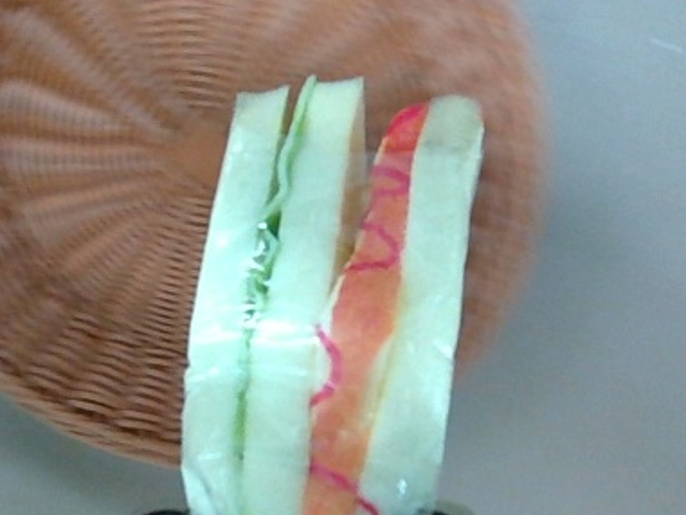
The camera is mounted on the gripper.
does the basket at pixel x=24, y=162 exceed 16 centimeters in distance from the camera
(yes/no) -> yes
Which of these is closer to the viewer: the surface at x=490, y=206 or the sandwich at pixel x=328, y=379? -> the sandwich at pixel x=328, y=379
